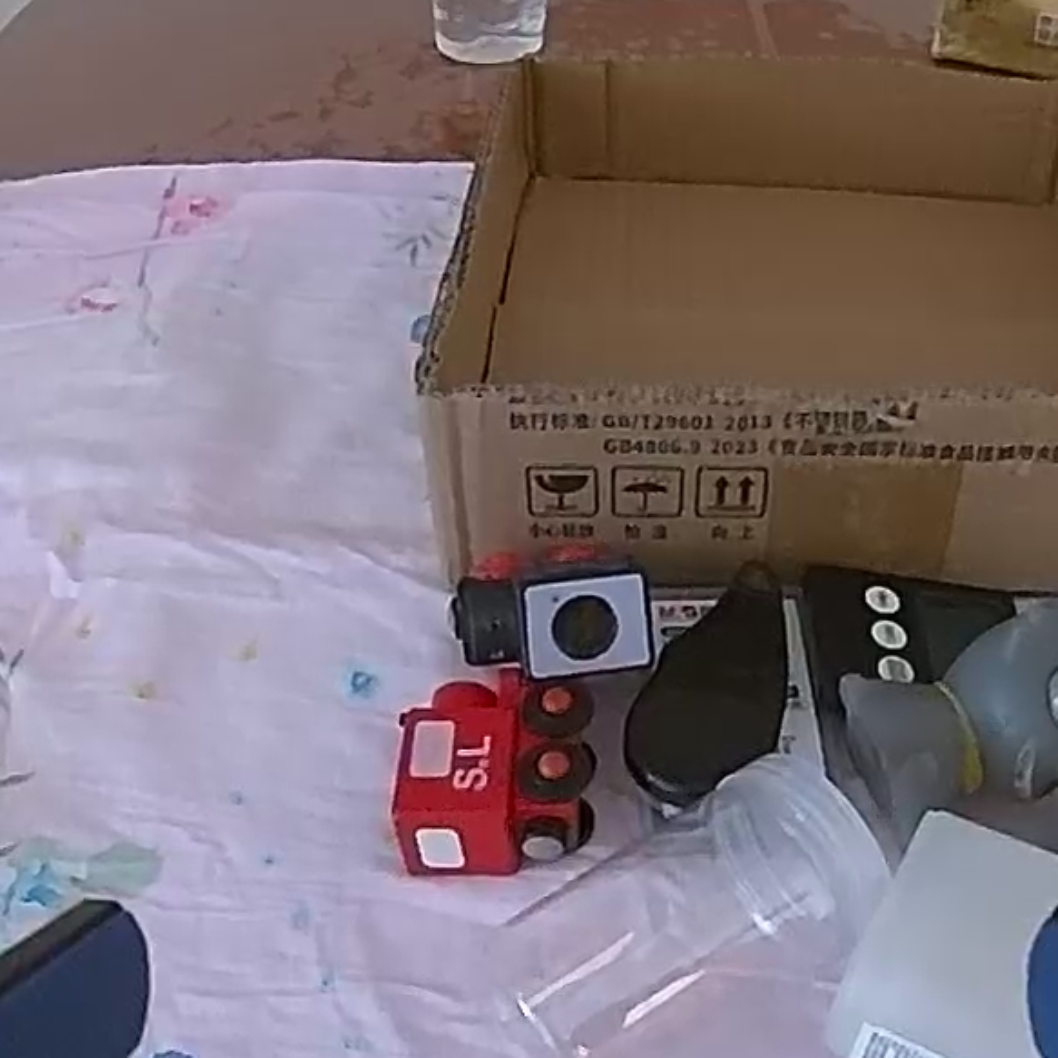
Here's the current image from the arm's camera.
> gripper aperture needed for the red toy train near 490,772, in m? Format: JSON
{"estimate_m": 0.050}
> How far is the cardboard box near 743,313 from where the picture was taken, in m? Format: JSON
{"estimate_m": 0.501}
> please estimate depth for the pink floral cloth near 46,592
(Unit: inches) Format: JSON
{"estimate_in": 16.3}
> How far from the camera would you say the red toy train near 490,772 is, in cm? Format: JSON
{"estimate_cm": 33.9}
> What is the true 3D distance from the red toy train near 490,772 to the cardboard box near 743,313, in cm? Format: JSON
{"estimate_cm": 23.6}
